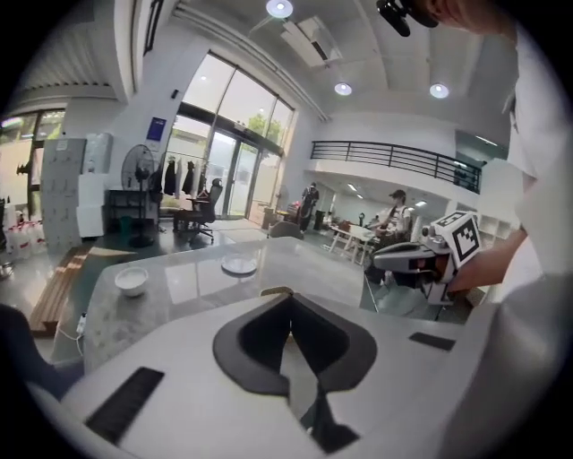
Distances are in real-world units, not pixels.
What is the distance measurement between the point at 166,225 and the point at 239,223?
6.242 ft

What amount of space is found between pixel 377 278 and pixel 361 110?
5622 mm

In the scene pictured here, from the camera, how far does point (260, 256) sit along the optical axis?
67.6cm

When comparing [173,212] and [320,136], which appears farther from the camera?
[320,136]

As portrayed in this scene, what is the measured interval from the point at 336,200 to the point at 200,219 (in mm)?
5590

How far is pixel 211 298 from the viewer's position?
0.344 meters

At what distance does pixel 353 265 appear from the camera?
0.820 m

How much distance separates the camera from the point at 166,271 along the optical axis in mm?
368

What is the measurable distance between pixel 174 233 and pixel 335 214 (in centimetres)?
597.1

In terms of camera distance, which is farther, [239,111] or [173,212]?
[239,111]

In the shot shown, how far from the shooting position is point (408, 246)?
0.207 metres

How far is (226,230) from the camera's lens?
2.989m

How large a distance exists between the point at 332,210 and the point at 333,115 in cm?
417.2

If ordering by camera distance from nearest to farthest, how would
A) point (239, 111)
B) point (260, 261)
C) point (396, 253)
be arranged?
point (396, 253), point (260, 261), point (239, 111)

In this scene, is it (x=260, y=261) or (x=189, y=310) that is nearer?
(x=189, y=310)

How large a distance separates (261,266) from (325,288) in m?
0.292

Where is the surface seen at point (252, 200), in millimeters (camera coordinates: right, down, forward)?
(-1187, -893, 4219)

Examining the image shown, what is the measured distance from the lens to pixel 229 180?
3500 mm

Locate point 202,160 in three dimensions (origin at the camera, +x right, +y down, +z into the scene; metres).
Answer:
(-2.036, -1.611, 2.688)

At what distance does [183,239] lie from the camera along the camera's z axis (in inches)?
80.40

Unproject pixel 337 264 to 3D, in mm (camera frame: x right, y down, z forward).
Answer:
(299, 224, 801)

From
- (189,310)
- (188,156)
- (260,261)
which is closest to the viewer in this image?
(189,310)

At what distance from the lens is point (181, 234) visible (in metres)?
2.185
